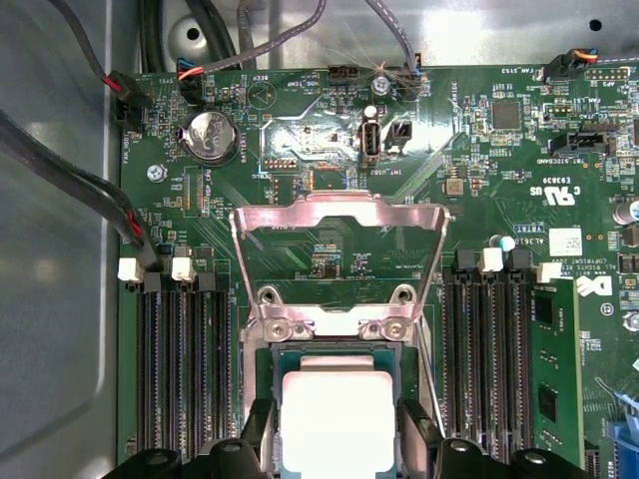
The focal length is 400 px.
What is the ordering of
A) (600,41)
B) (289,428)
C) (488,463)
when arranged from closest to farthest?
1. (488,463)
2. (289,428)
3. (600,41)

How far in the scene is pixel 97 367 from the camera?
153 millimetres

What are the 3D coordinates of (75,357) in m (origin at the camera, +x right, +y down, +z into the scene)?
(-0.088, 0.041, 0.140)

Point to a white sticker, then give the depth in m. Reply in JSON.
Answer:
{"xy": [563, 241], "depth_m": 0.160}

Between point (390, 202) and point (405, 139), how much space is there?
0.026 meters

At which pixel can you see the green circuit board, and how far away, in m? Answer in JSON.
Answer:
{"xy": [499, 200], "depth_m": 0.162}

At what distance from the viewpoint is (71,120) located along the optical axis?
0.459ft

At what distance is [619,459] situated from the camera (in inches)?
6.09

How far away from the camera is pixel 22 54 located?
0.118 metres

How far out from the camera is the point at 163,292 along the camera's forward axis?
15.9 cm

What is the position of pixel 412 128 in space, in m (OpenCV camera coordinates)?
(0.039, -0.048, 0.164)

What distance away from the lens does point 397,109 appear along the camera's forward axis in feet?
0.540

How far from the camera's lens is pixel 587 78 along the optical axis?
163 millimetres

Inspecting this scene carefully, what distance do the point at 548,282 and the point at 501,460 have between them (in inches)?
2.86

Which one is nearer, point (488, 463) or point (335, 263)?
point (488, 463)

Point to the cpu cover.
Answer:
[339,208]

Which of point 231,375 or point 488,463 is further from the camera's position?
point 231,375

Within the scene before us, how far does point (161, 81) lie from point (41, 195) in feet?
0.237

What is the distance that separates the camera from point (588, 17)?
0.178 meters

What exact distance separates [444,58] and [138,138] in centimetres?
14.1
